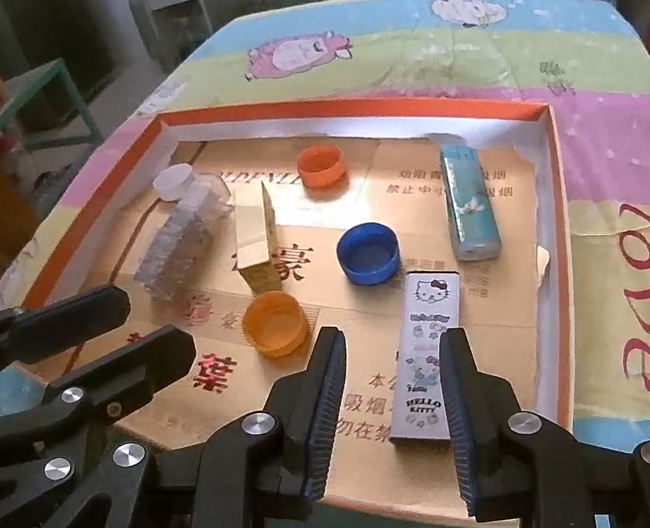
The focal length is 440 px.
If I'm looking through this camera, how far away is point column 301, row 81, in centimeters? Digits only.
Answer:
37
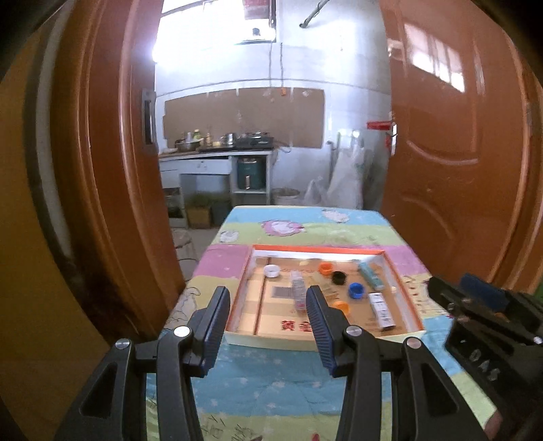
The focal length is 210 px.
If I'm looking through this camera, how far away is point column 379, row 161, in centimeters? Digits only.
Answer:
146
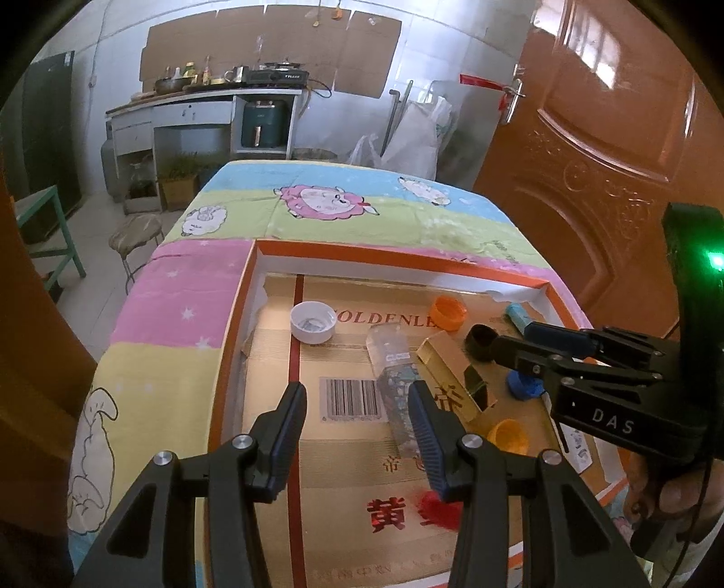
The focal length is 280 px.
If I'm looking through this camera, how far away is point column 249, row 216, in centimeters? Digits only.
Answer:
28
